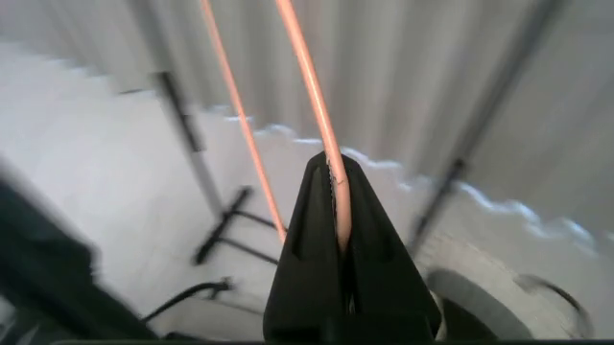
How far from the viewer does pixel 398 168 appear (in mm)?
1474

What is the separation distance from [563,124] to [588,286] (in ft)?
2.161

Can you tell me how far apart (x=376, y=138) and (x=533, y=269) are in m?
0.813

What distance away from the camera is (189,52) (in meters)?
1.500

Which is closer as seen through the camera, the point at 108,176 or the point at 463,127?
the point at 463,127

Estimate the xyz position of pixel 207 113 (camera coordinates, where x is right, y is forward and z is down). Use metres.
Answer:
(-0.528, 1.738, -0.319)

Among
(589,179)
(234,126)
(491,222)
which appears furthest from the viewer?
(234,126)

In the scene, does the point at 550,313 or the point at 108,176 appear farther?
the point at 108,176

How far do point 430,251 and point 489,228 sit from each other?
686mm

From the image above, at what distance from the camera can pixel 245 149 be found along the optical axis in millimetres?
1569

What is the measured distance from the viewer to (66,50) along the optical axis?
1884 millimetres

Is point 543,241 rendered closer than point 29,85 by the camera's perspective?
Yes

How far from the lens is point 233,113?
168.7 centimetres

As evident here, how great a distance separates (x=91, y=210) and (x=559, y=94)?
6.017ft

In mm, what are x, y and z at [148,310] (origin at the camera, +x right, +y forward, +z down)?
(-557, 1113, 513)

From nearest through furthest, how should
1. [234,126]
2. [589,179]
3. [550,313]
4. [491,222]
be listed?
[550,313]
[589,179]
[491,222]
[234,126]

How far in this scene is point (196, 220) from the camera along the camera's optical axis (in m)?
1.339

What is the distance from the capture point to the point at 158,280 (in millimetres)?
1185

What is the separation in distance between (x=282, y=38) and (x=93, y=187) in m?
1.112

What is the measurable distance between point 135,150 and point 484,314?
163.4cm

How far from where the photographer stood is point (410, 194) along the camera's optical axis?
1410 millimetres

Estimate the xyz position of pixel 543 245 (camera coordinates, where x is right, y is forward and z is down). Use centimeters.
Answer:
(99.6, 124.4, 31.2)

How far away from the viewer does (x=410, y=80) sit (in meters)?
1.132
